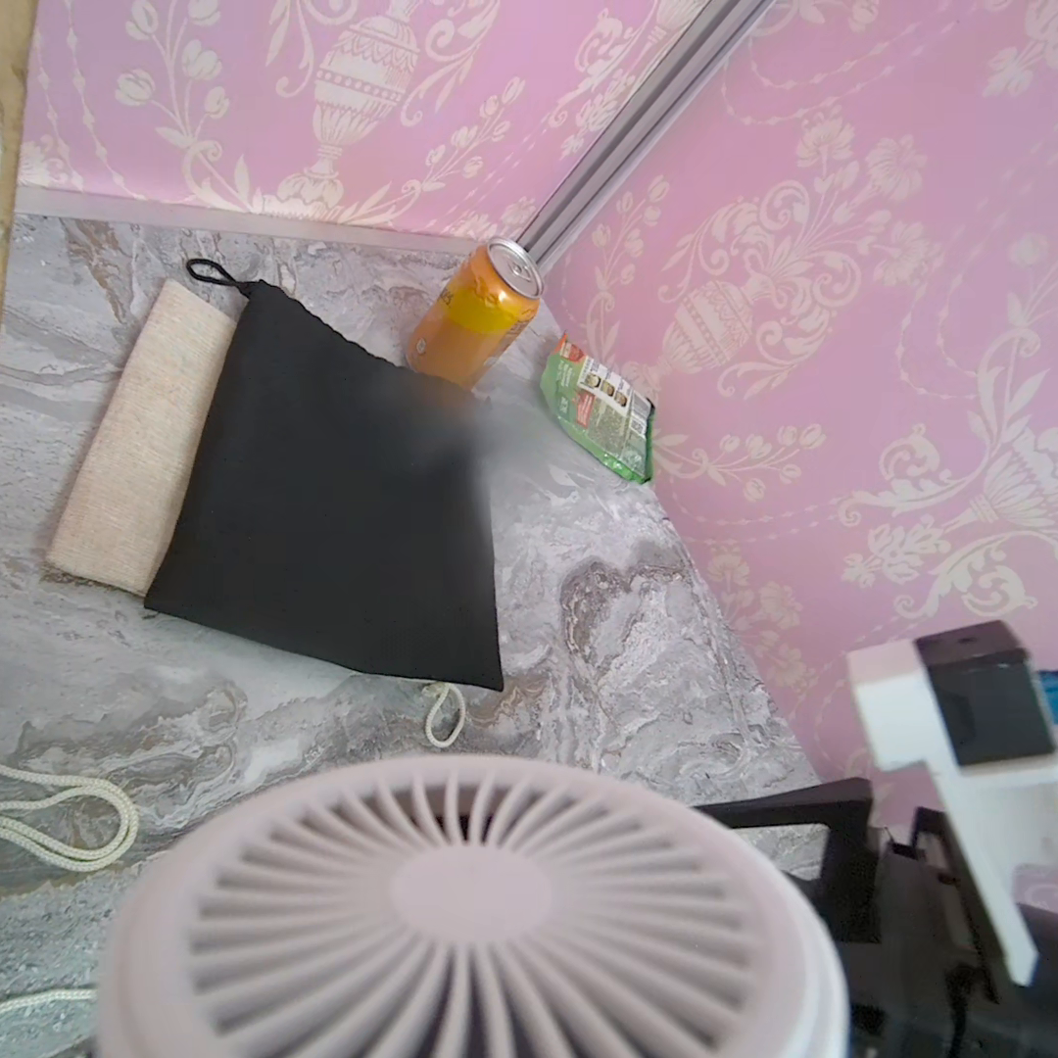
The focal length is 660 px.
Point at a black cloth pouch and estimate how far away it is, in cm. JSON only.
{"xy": [333, 541], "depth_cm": 41.1}
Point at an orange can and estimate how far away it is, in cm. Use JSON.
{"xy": [484, 308], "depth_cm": 48.5}
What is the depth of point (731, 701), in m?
0.63
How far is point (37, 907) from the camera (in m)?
0.27
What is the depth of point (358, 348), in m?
0.50
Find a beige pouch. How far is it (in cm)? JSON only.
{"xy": [137, 467], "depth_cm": 36.7}
